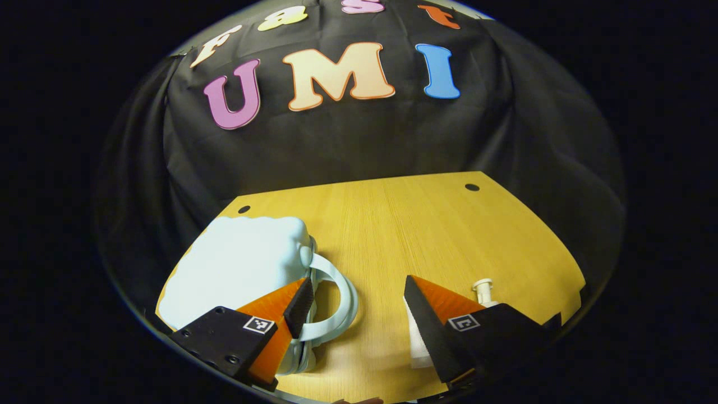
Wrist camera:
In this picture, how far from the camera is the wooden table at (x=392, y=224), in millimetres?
Around 421 millimetres.

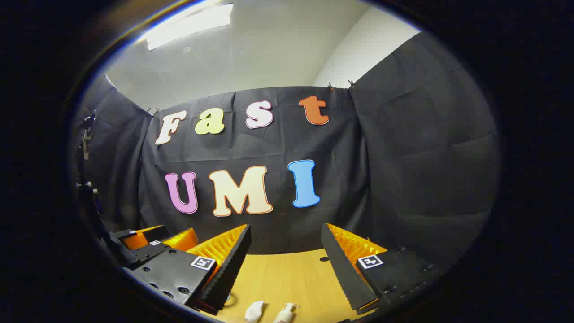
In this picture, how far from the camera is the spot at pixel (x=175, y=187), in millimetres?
Around 757 millimetres.

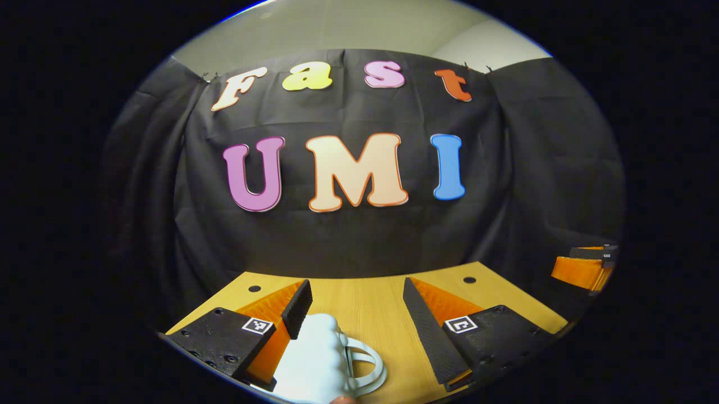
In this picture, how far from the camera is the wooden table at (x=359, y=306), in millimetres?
Around 446 millimetres.

